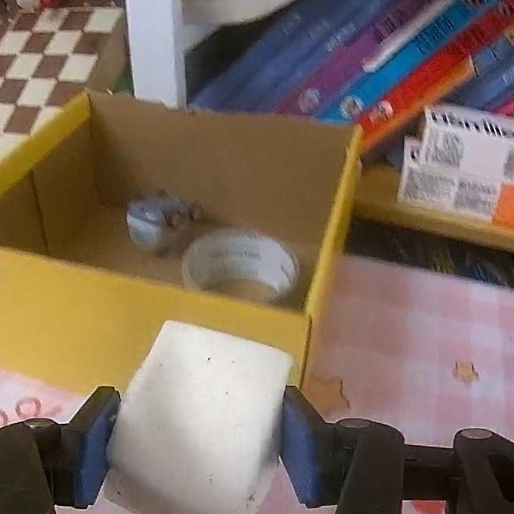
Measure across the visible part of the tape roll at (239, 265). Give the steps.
Physical span ~ 8.6 cm
Opposite edges: (185, 251), (298, 275)
Span in pixels = sqrt((298 - 185)**2 + (275 - 251)**2) = 116 px
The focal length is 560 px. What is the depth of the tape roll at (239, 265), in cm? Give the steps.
Distance = focal length * physical span / span in pixels = 560 * 8.6 / 116 = 41.5 cm
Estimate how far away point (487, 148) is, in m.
0.394
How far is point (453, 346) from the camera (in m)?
0.380
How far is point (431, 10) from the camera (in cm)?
39.4
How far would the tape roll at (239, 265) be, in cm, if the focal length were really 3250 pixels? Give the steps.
Distance = focal length * physical span / span in pixels = 3250 * 8.6 / 116 = 240.9 cm
